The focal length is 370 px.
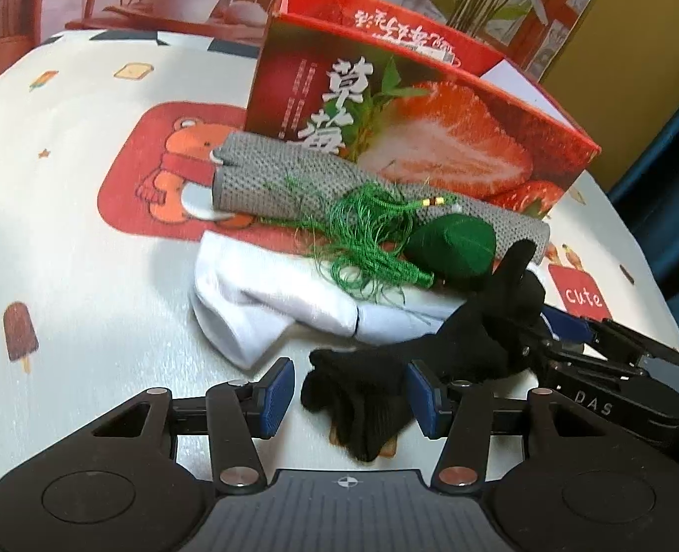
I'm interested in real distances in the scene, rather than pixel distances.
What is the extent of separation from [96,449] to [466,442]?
7.9 cm

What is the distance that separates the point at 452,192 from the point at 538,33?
0.570 meters

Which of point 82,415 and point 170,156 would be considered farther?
point 170,156

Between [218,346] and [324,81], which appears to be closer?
[218,346]

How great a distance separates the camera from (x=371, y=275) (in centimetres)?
25.7

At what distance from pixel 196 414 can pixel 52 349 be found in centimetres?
13.0

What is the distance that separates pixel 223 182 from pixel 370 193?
104 millimetres

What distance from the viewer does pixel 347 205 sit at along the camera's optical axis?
0.841ft

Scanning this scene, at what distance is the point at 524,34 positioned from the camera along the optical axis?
1.841 feet

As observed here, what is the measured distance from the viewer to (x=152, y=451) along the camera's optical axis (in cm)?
6.2

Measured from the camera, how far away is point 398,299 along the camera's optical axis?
0.253 m

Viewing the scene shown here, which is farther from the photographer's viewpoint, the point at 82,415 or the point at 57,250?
the point at 57,250

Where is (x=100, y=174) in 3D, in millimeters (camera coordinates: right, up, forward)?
(-181, 76, 231)

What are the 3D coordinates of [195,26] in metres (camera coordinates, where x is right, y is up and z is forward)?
(-0.266, 0.455, 0.530)

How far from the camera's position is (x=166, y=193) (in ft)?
0.795

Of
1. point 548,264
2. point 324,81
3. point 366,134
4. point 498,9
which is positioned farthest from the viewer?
point 498,9

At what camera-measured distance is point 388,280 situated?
259 millimetres

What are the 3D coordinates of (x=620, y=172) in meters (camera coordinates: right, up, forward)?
(0.637, 0.238, 0.645)

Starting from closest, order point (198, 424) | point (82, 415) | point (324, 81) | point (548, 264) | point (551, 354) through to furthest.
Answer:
point (198, 424), point (82, 415), point (551, 354), point (324, 81), point (548, 264)

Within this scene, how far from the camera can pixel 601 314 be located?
338 mm

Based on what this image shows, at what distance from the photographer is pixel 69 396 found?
14.4cm

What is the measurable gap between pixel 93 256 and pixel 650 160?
923 millimetres

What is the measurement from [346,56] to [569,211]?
16.60 inches
